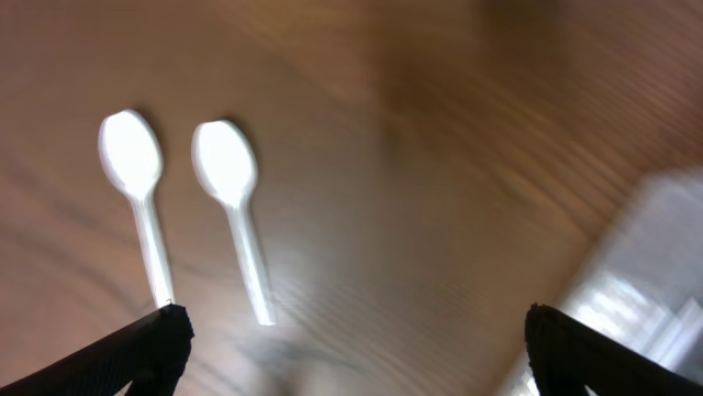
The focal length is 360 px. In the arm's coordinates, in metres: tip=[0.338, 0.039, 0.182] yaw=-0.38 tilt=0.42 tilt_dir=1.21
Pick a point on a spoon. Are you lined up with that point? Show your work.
Spoon: at (223, 154)
Where the gripper would land: (355, 231)
Error right in the image ≈ -0.104 m
Error up in the image ≈ 0.061 m
Image right, in the arm's axes = (cos(yaw), sin(yaw)) = (cos(-0.38), sin(-0.38)) = (0.929, -0.371)
Image up, in the arm's axes = (-sin(yaw), cos(yaw)) = (0.371, 0.929)
Move = error right × image right + error up × image up = -0.104 × (0.929, -0.371) + 0.061 × (0.371, 0.929) = (-0.074, 0.095) m
Target = tip + move = (0.338, 0.039) + (-0.074, 0.095) = (0.264, 0.134) m
Distance to move = √((-0.074)² + 0.095²) = 0.120 m
Lined up (within 0.02 m)? 0.120 ≥ 0.02, so no
